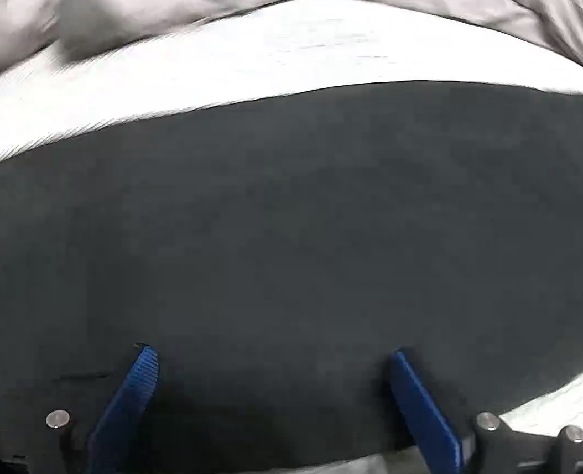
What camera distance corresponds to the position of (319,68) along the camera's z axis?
13.83 inches

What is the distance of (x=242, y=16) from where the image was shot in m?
0.464

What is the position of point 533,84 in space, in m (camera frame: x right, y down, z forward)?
(0.426, -0.275, 0.439)

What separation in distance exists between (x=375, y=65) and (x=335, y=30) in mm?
123

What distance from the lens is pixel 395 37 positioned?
17.47 inches

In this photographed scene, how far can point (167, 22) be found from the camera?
0.412 metres

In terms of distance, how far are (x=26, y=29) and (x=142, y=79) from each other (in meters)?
0.357

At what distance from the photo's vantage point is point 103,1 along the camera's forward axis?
36.6cm

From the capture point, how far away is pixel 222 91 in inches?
12.32

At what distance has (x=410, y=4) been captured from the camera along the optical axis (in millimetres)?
523

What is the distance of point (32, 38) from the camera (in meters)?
0.404

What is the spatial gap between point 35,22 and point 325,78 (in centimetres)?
53.9

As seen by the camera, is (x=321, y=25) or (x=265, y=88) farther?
(x=321, y=25)

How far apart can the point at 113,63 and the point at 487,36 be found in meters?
0.695

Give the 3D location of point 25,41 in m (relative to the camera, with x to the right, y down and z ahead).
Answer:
(-0.470, -0.372, 0.393)

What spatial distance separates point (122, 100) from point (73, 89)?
114 mm

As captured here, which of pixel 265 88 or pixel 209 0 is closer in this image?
pixel 265 88

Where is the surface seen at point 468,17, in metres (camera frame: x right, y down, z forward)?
(0.367, -0.454, 0.517)

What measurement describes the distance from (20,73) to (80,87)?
0.229m

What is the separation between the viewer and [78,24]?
361 millimetres
